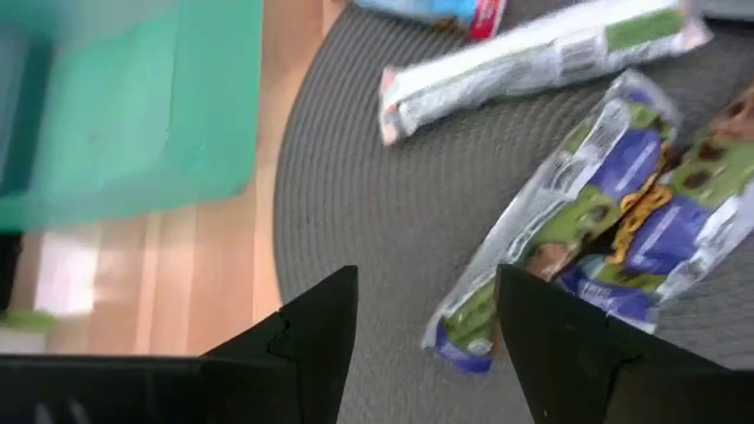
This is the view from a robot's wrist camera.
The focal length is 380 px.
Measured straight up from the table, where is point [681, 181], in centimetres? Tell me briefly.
Relative to the table, the height of point [681, 181] is 3 centimeters.
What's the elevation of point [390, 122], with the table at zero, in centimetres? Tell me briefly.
Measured up from the table, point [390, 122] is at 2 centimeters.
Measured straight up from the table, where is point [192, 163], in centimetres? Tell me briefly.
Relative to the table, the height of point [192, 163] is 5 centimeters.
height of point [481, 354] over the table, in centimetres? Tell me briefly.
Relative to the table, the height of point [481, 354] is 2 centimeters.
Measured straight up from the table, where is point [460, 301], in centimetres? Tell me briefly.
Measured up from the table, point [460, 301] is at 3 centimeters.
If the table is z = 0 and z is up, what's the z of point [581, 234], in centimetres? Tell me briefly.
Point [581, 234] is 3 centimeters above the table.
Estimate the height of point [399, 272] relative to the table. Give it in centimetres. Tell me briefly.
Point [399, 272] is 0 centimeters above the table.
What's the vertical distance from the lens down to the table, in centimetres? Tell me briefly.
The lens's height over the table is 18 centimeters.
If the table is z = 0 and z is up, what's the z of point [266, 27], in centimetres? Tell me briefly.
Point [266, 27] is 0 centimeters above the table.
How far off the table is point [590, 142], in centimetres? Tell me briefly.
Relative to the table, the height of point [590, 142] is 2 centimeters.
